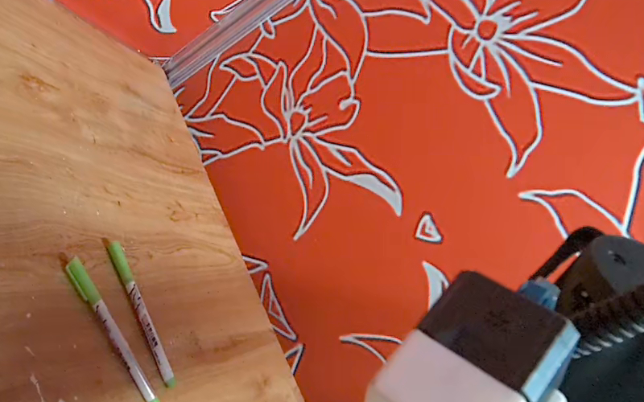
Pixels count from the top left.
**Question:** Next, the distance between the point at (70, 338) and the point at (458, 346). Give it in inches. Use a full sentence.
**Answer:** Between the point at (70, 338) and the point at (458, 346), the distance is 13.8 inches.

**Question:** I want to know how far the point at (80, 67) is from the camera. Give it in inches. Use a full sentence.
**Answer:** The point at (80, 67) sits 24.4 inches from the camera.

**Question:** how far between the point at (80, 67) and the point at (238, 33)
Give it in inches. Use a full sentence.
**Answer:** The segment joining the point at (80, 67) and the point at (238, 33) has a length of 14.6 inches.

